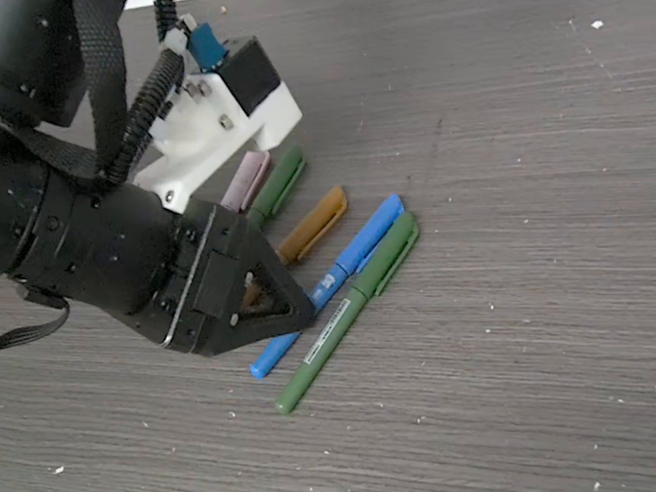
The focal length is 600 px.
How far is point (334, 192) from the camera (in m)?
0.41
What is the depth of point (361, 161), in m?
0.43
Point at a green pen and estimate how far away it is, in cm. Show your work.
Pixel: (397, 241)
Opposite edges: (277, 405), (416, 220)
Size in pixels = √((416 − 277)² + (405 − 220)²) = 231 px
Physical size ≈ 13.5 cm
Distance = focal length × physical size / size in pixels = 600 × 13.5 / 231 = 35.1 cm
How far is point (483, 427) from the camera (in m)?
0.31
